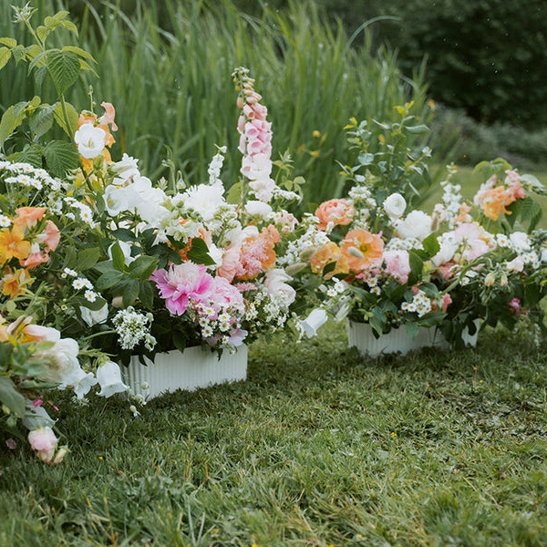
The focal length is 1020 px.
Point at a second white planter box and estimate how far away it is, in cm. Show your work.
Position in the image: (186, 370)
Edge pixels: (127, 379), (248, 360)
Apparent span = sqrt((248 - 127)^2 + (379 - 360)^2) = 122 px
Physical span ≈ 26.2 cm
Depth = focal length * physical span / apparent span = 1020 * 26.2 / 122 = 219.0 cm
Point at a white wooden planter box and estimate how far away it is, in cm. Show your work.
Position in the image: (398, 340)
Edge pixels: (348, 339), (476, 341)
Apparent span = sqrt((476 - 348)^2 + (341 - 339)^2) = 128 px
Physical span ≈ 30.6 cm
Depth = focal length * physical span / apparent span = 1020 * 30.6 / 128 = 243.8 cm
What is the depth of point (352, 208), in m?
2.389
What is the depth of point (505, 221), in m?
2.527
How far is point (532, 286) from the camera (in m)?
2.323
